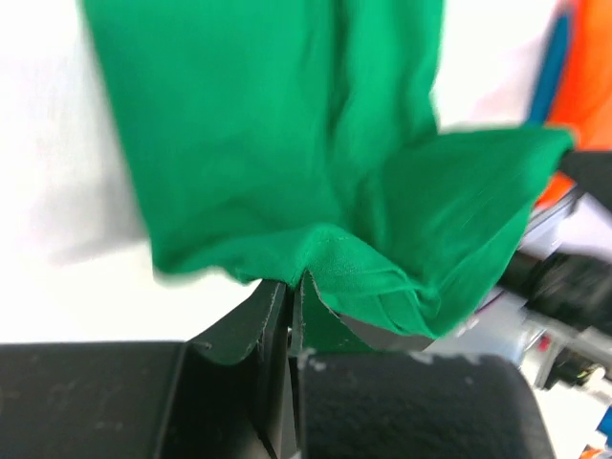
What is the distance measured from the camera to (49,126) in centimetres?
14.2

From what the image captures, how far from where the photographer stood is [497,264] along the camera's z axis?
7.95 inches

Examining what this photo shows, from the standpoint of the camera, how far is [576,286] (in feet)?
1.190

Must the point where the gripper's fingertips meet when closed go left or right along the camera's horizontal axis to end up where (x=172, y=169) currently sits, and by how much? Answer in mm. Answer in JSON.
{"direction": "left", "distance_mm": 56}

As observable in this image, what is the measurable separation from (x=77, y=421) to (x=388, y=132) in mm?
251

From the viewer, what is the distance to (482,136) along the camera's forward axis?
21.5cm

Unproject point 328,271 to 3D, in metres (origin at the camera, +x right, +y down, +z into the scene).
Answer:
(0.010, 0.016, 0.162)

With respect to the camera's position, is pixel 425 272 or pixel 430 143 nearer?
pixel 425 272

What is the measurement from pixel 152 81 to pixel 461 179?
0.529 ft

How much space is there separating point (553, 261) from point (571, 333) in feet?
0.247

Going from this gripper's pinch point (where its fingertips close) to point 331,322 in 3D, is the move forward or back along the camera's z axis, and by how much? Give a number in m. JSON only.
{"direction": "back", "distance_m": 0.059}

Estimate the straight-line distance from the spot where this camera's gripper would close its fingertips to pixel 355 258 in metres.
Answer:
0.033

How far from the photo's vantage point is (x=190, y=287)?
21.0cm

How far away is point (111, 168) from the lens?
0.162 metres

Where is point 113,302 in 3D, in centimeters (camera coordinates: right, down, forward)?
(-9.4, 3.4, 18.4)

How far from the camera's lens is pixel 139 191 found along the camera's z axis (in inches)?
6.63

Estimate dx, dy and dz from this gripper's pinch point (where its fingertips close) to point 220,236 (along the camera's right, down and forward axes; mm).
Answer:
(-39, -16, 47)

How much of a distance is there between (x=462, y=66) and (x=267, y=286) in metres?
0.270

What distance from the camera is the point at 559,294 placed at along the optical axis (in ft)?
1.216

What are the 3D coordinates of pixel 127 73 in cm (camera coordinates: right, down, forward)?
(-7.1, -6.4, 14.9)

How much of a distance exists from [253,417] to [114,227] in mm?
141

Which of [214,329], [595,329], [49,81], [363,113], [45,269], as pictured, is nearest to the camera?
[214,329]

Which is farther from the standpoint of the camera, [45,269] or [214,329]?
[45,269]

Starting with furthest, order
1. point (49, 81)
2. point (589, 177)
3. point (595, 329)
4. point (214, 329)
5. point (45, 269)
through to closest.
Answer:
1. point (595, 329)
2. point (589, 177)
3. point (45, 269)
4. point (49, 81)
5. point (214, 329)

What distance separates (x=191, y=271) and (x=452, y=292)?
136mm

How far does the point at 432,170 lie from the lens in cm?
22.3

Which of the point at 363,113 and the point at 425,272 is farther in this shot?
the point at 363,113
